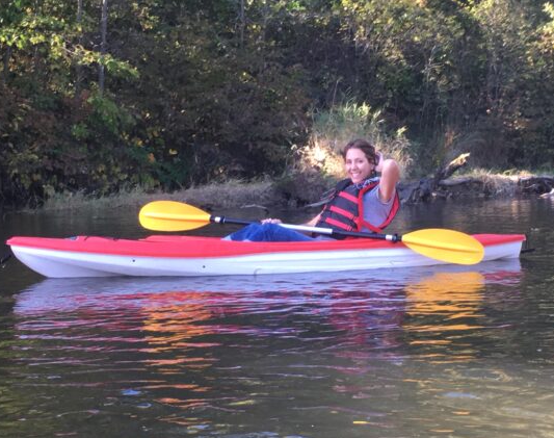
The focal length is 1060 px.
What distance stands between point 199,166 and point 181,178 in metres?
0.44

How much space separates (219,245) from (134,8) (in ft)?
43.0

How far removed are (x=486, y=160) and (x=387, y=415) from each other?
21081 millimetres

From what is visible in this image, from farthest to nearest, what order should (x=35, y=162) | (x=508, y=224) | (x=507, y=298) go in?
(x=35, y=162), (x=508, y=224), (x=507, y=298)

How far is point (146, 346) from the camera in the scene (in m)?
5.98

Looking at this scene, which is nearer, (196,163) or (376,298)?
(376,298)

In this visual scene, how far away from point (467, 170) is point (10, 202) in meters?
9.62

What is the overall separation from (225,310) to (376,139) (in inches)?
542

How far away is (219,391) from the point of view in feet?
16.0

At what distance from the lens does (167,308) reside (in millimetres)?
7428

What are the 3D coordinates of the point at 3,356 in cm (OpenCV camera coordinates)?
(-148, 74, 577)

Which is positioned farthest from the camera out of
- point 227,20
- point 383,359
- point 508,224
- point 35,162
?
point 227,20

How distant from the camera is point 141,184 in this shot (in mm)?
20224

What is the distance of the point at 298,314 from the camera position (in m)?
7.02

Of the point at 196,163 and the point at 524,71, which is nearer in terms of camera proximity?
the point at 196,163

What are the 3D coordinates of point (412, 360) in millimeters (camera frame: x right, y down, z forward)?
(695, 727, 5470)

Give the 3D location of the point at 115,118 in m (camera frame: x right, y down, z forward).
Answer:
(-2.92, -1.83, 19.36)

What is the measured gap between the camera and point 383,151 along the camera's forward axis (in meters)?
20.4

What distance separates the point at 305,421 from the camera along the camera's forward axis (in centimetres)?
435

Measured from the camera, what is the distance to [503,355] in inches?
219

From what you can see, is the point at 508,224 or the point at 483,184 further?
the point at 483,184

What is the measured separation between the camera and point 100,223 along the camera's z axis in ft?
47.7

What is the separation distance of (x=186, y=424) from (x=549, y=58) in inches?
928
